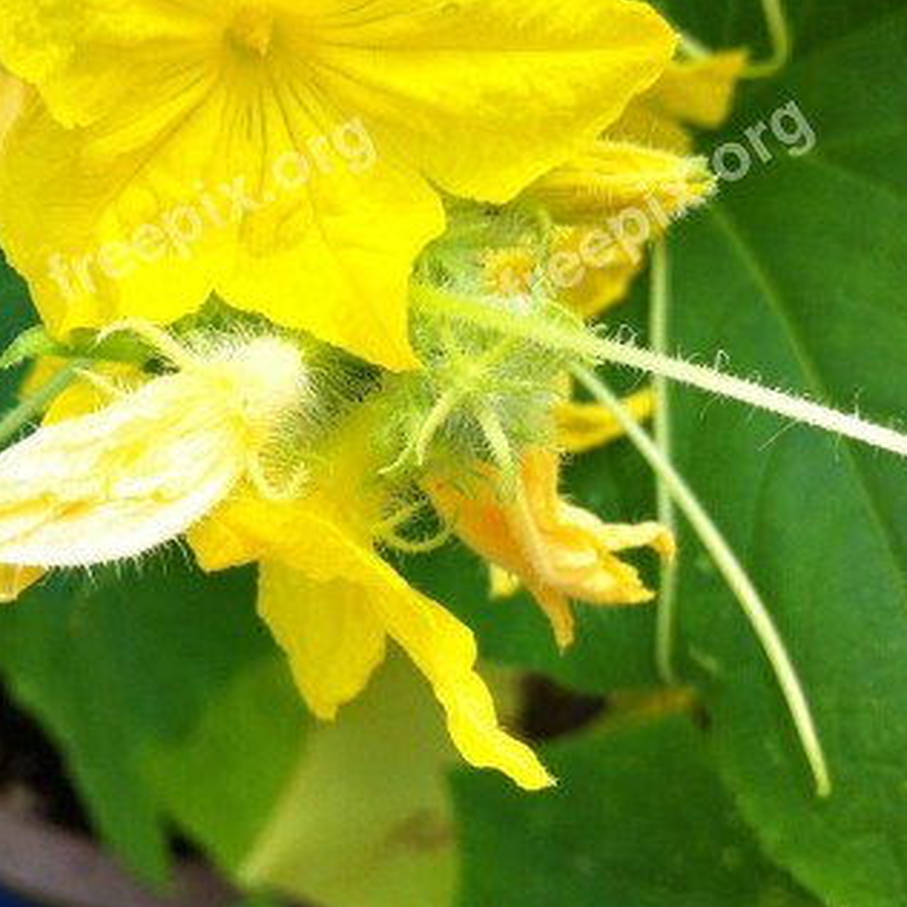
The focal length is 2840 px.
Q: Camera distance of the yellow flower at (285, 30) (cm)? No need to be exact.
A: 20 centimeters
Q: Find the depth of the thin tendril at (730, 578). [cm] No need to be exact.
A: 22 centimeters
